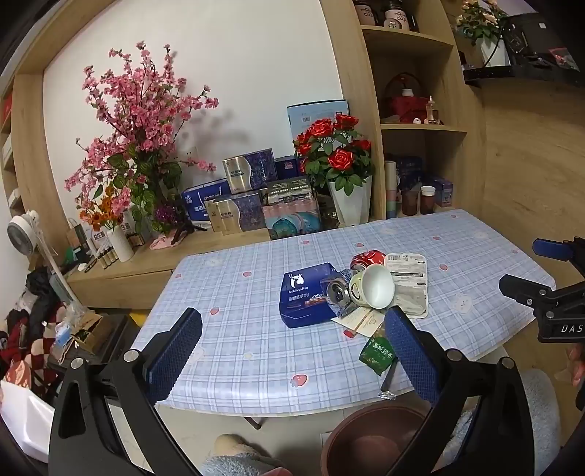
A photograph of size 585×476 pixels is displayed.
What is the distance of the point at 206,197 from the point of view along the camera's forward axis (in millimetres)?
1028

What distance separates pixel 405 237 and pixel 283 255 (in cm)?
40.5

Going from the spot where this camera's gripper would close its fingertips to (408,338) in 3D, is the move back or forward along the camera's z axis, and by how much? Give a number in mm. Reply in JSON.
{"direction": "back", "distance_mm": 47}

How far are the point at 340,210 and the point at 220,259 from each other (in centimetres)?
47.7

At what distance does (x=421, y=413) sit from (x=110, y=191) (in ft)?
4.828

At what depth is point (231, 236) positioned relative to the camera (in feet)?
3.225

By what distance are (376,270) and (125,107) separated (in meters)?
1.106

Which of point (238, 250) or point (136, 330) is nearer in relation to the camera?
point (238, 250)

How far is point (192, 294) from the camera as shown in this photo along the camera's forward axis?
609 millimetres

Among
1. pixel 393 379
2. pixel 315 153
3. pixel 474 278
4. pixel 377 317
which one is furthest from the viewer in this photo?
pixel 315 153

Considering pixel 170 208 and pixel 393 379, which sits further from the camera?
pixel 170 208

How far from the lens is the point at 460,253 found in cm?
53.3

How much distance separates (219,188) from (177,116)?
1.460 feet

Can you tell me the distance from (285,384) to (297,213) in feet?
1.887

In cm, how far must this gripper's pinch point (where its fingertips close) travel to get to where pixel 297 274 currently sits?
41.6

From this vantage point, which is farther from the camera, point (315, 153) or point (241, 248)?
point (241, 248)

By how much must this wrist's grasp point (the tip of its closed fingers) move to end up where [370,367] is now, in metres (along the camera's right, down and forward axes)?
(0.133, 0.172, 0.188)

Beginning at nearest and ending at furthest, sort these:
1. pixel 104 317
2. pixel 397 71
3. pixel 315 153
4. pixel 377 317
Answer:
pixel 377 317 → pixel 315 153 → pixel 397 71 → pixel 104 317

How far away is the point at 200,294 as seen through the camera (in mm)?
601

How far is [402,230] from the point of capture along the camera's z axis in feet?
2.344

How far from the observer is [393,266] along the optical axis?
0.491 metres

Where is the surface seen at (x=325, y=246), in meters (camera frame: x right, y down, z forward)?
(0.109, 0.011, 0.712)

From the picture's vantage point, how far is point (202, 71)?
811mm

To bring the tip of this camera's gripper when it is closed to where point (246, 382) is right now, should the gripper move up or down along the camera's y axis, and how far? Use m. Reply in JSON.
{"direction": "down", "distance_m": 0.216}

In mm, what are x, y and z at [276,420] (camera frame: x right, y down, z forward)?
(-51, 650, 639)

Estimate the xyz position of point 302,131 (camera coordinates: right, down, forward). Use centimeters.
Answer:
(5.1, -49.3, 91.0)

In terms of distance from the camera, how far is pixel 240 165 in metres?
0.886
